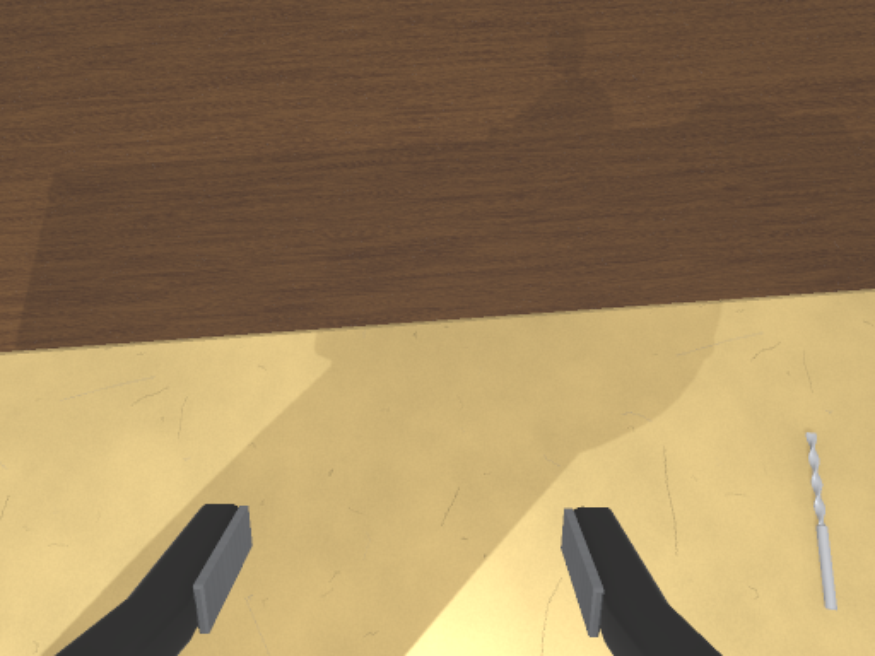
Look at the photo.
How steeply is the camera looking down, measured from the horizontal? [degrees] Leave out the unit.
69
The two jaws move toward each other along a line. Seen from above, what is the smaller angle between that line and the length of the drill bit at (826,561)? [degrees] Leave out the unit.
83
